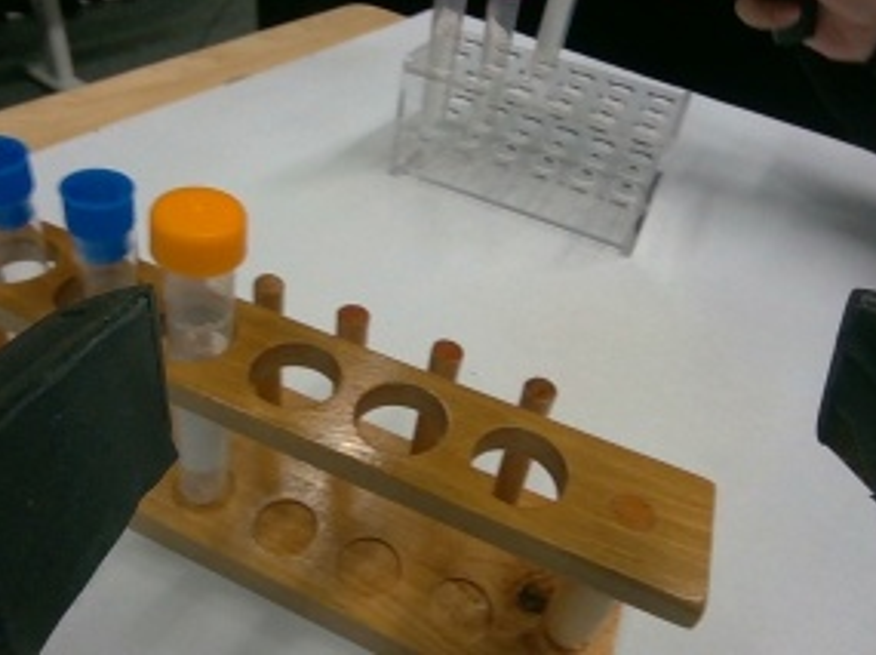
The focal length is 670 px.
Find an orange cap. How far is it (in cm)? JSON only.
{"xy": [198, 216], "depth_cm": 14.7}
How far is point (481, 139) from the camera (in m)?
0.383
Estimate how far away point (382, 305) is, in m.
0.322
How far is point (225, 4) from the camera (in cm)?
237.5
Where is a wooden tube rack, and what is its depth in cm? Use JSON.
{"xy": [364, 527], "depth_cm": 21.4}
